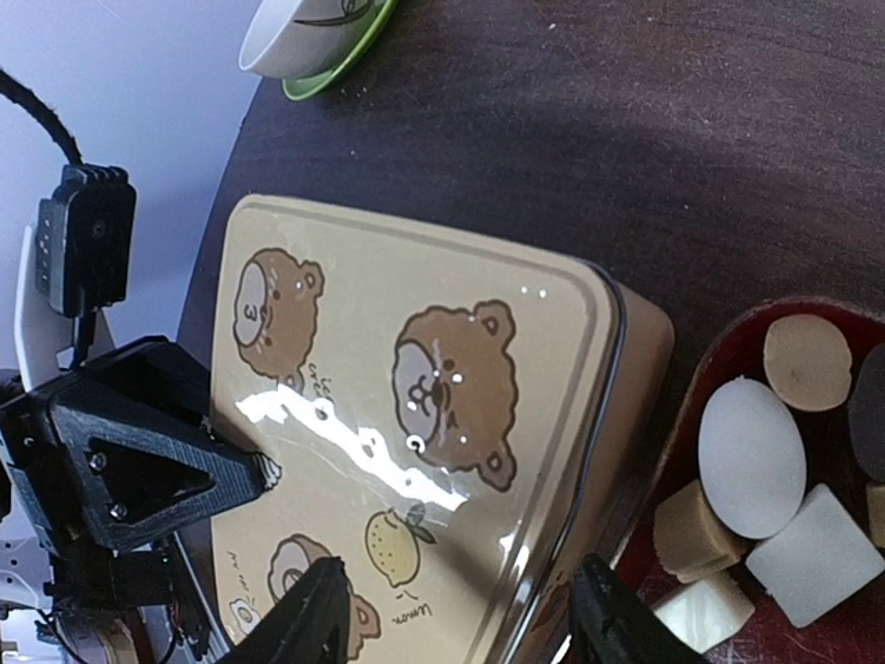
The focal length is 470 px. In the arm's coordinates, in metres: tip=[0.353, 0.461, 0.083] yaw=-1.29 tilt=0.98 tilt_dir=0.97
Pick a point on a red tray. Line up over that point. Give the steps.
Red tray: at (772, 632)
Where the gripper would land: (470, 576)
Offset right in the image ~ 0.059 m
Offset up in the image ~ -0.031 m
Image right, in the arm's axes = (cos(yaw), sin(yaw)) = (cos(-1.29), sin(-1.29)) = (0.277, -0.961)
Image up, in the arm's axes = (-sin(yaw), cos(yaw)) = (0.961, 0.277)
Move = offset right * image right + offset up * image up = 0.059 * (0.277, -0.961) + (-0.031) * (0.961, 0.277) = (-0.013, -0.065) m
New position = tip + move = (0.353, 0.461) + (-0.013, -0.065) = (0.340, 0.396) m
Length of the move = sqrt((-0.013)**2 + (-0.065)**2) = 0.066 m
Lined up before the move (within 0.02 m)? 0.066 >= 0.02, so no
